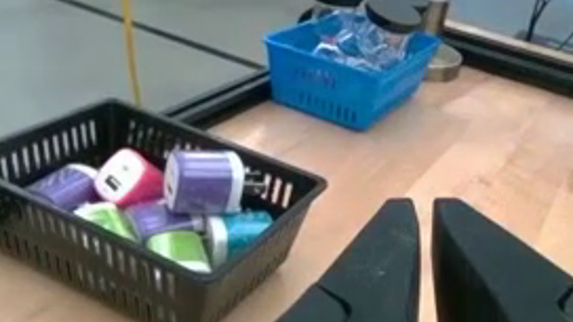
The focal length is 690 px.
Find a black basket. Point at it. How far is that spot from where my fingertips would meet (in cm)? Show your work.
Where the fingertips would meet: at (420, 222), depth: about 11.0 cm
Black basket: at (175, 297), depth: about 29.7 cm
Ahead = object depth - fingertip depth = 29.7 - 11.0 = 18.7 cm
Right of the fingertips: about -8.9 cm
Down from the fingertips: about 6.6 cm
Straight-line distance = sqrt(ahead^2 + right^2 + down^2) = sqrt(18.7^2 + (-8.9)^2 + 6.6^2) = 21.7 cm
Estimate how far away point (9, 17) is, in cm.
288.7
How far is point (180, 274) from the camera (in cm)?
29.1
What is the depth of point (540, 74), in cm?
75.0
